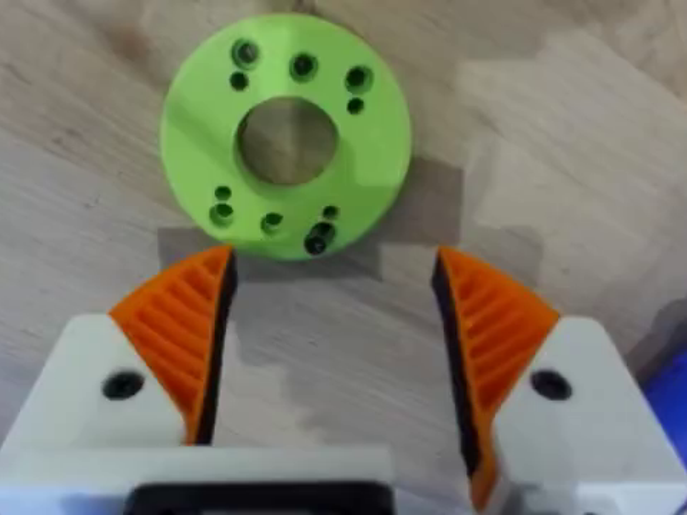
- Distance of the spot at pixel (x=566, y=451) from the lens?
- 9.2 cm
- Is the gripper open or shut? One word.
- Open
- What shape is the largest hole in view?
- The largest hole is round.
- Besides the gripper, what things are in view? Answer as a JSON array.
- ["lime-green disc with holes", "wooden surface", "blue object at the right edge"]
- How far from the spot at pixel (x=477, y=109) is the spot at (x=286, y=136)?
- 7.5 cm
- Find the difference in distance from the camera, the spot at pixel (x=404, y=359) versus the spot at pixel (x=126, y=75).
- 6.5 cm
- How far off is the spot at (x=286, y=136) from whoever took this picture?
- 20.2 cm
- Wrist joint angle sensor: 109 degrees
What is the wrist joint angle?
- 109 degrees
